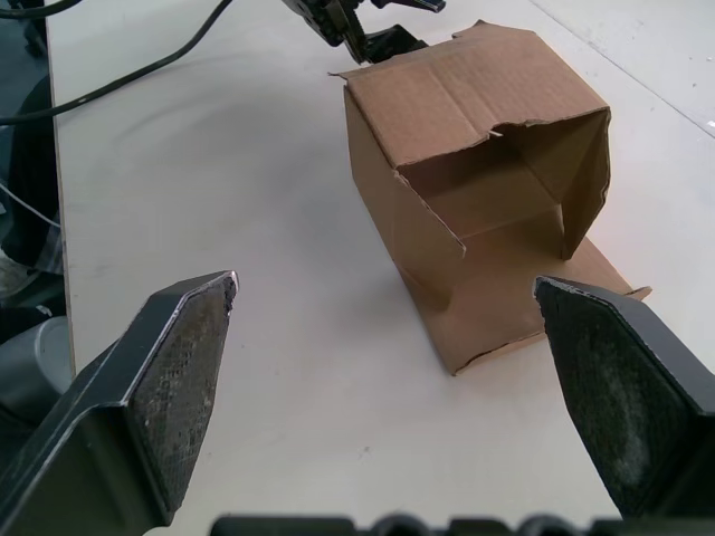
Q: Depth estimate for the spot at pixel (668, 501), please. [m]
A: 0.063 metres.
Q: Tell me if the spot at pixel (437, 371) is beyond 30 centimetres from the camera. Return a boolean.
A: False
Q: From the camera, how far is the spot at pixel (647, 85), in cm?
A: 30.5 centimetres.
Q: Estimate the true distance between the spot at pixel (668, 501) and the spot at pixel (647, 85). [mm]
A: 333 millimetres.
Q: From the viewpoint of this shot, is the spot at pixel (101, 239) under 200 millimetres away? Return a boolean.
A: False
